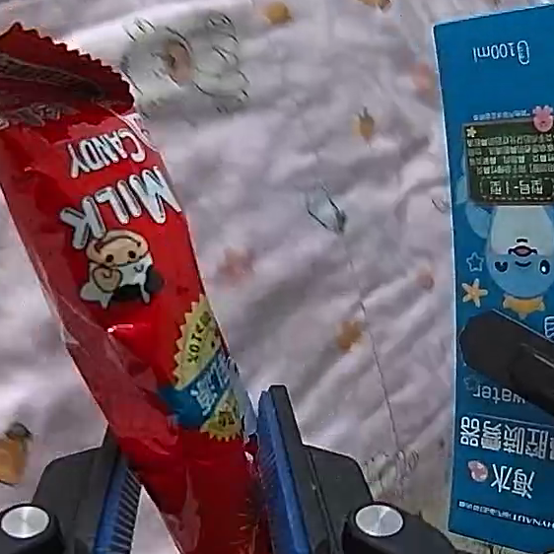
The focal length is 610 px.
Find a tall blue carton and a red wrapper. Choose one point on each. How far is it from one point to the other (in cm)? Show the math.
Tall blue carton: pixel (523, 91), depth ≈ 15.1 cm
Red wrapper: pixel (80, 172), depth ≈ 8.0 cm
Difference across the image ≈ 11.4 cm
Depth difference = 15.1 - 8.0 = 7.1 cm
Distance = √(difference across the image² + depth difference²) = √(11.4² + 7.1²) = 13.4 cm
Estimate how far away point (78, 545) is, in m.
0.08
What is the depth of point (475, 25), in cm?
15.5
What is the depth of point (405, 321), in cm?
29.2
